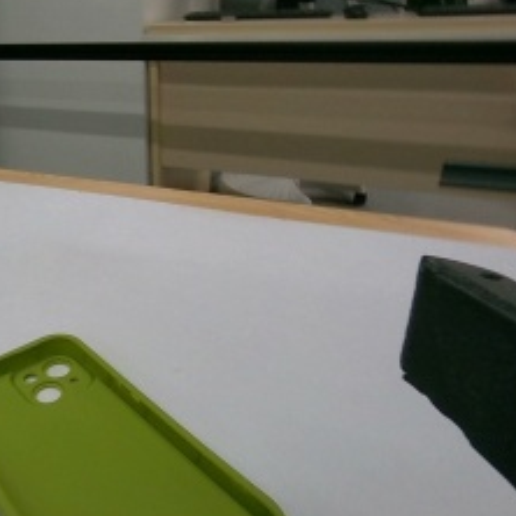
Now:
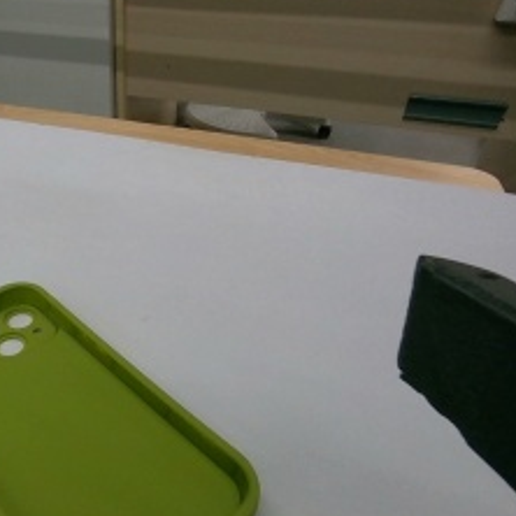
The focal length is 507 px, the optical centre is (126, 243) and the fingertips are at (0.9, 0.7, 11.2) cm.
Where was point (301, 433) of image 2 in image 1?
[332, 482]
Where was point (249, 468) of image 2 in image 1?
[279, 512]
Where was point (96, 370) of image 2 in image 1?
[129, 417]
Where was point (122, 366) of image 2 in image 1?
[155, 413]
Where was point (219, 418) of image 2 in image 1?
[249, 464]
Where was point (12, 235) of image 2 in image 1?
[52, 292]
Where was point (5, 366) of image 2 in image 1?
[43, 411]
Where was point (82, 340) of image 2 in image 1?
[117, 389]
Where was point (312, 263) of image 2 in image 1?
[344, 320]
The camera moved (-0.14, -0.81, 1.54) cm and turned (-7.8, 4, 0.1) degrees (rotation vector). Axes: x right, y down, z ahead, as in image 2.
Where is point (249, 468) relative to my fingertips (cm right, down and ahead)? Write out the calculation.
Same point in image 1: (279, 512)
Lens distortion: small
Without the rotation = (279, 512) rotated by (7.8, -4, -0.1) degrees = (234, 425)
Shift in y = 425 - 468 = -43 px
Pixels from centre = 425 - 243 = 182 px
Depth = (focal length * move down - pixels from centre * move ahead) / shift = (507 * (-0.81) - 182 * 1.54) / (-43) = (-410.67 - 280.28) / (-43) = -690.95 / (-43) = 16.1 cm
Right of the camera = (x - centre x) * depth / focal length = (249 - 126) * 16.1 / 507 = 3.9 cm
Down from the camera = (y - centre y) * depth / focal length = (468 - 243) * 16.1 / 507 = 7.1 cm
From the fingertips = (right, down, depth) - fingertips = (3.9, 7.1, 16.1) - (0.9, 0.7, 11.2) = (3.0, 6.4, 4.9) cm
Is that point where the fingertips would close? no
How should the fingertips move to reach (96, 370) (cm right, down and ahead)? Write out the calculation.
Same point in image 1: (129, 417)
Lens distortion: small
Without the rotation = (129, 417) rotated by (7.8, -4, -0.1) degrees = (94, 343)
Shift in y = 343 - 370 = -27 px
Pixels from centre = 343 - 243 = 100 px
Depth = (focal length * move down - pixels from centre * move ahead) / shift = (507 * (-0.81) - 100 * 1.54) / (-27) = (-410.67 - 154) / (-27) = -564.67 / (-27) = 20.9 cm
Right of the camera = (x - centre x) * depth / focal length = (96 - 126) * 20.9 / 507 = -1.2 cm
Down from the camera = (y - centre y) * depth / focal length = (370 - 243) * 20.9 / 507 = 5.2 cm
From the fingertips = (right, down, depth) - fingertips = (-1.2, 5.2, 20.9) - (0.9, 0.7, 11.2) = (-2.1, 4.5, 9.7) cm
Is that point where the fingertips would close? no
